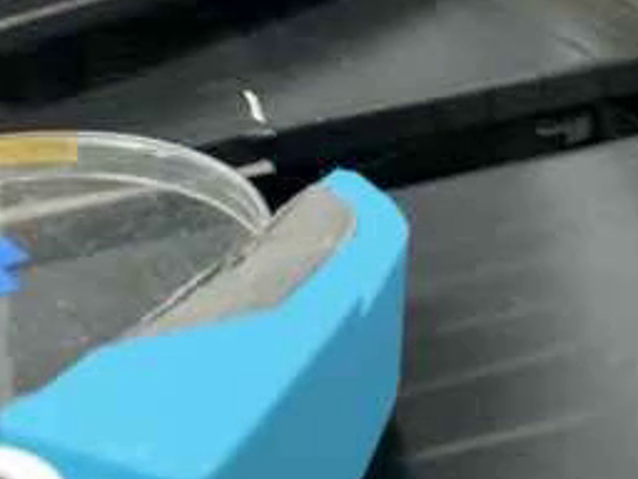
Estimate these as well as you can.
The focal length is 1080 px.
depth to the surface at [439, 93] - 325 millimetres
depth order the surface at [130, 31] vs the surface at [347, 103] - farther - The surface at [130, 31]
range to the surface at [95, 96] - 365 millimetres
camera-to-surface at [584, 11] distance - 381 millimetres
estimated depth of the surface at [58, 118] - 349 millimetres
distance from camera to the surface at [427, 26] - 384 millimetres
